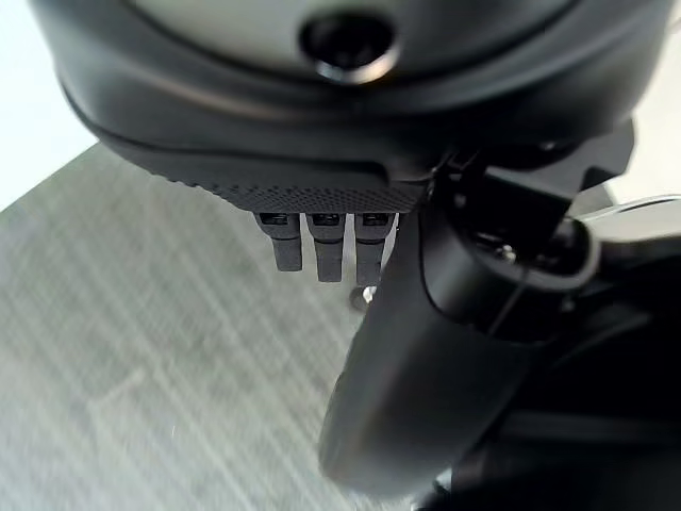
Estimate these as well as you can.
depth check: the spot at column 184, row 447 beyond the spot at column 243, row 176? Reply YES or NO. YES.
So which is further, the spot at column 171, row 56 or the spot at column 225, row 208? spot at column 225, row 208
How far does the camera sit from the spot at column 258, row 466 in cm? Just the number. 61.2
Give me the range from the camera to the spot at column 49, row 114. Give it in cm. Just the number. 47.5
